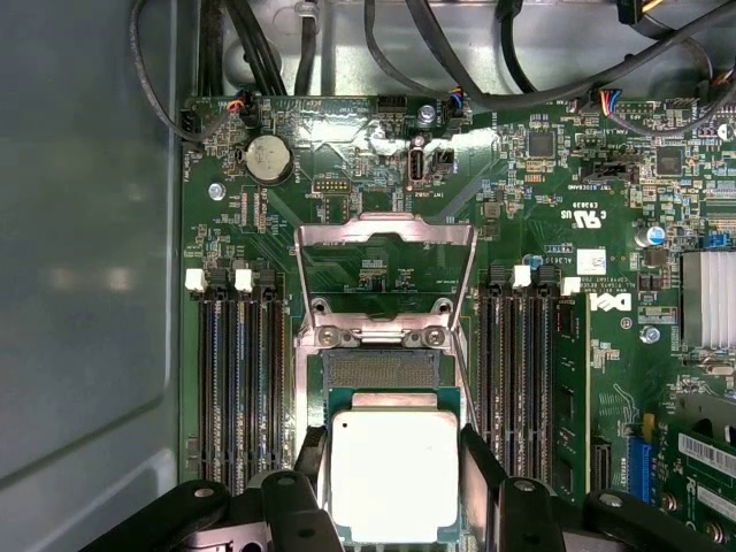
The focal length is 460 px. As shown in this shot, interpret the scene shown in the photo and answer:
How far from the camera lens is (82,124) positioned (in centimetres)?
13.5

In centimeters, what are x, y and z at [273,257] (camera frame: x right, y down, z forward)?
(-4.2, -1.2, 20.5)

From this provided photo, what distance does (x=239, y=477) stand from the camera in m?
0.201

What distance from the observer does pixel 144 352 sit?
17.7cm

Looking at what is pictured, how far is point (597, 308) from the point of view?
0.203m

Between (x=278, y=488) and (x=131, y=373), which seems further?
(x=131, y=373)

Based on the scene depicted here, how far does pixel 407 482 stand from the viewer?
145 millimetres

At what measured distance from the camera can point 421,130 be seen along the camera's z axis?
0.205 metres

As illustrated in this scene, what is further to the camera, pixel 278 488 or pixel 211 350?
pixel 211 350

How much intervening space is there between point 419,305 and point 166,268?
0.111 metres

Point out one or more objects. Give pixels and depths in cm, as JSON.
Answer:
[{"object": "cover", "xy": [385, 222], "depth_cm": 14.8}]

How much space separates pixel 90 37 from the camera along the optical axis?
5.47 inches

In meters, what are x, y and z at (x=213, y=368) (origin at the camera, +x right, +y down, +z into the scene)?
(-0.067, 0.037, 0.201)

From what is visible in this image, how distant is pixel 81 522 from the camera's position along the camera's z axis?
5.49 inches

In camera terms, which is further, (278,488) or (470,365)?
(470,365)

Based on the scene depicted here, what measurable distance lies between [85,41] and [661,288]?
0.783ft

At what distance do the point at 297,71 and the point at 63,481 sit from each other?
0.193 m

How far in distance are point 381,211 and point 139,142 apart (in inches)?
3.92
